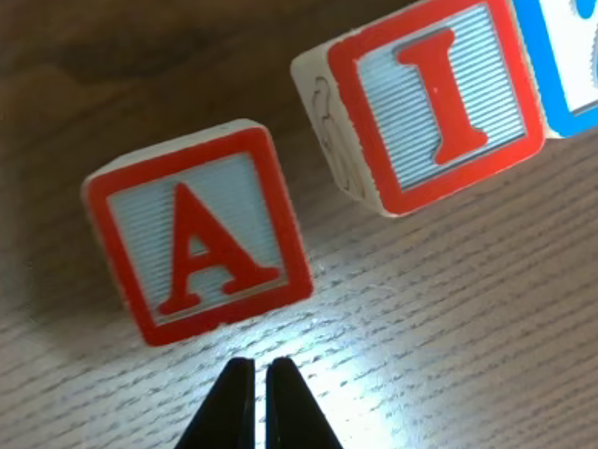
**Question:** Where in the image can you see a cube?
**Answer:** x=197, y=251

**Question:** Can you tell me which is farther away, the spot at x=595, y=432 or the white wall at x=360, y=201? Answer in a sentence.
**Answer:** I'd need a view that shows the white wall, and this one doesn't.

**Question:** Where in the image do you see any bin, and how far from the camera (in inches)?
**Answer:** I can't spot any bin.

**Question:** Is the spot at x=17, y=57 more than 5 inches from where the picture was taken?
**Answer:** Nope.

**Question:** Distance from the spot at x=159, y=309 to the spot at x=566, y=159? Measure in inches. A rough figure will do. Tell me briefly.
**Answer:** My estimate is 4 inches.

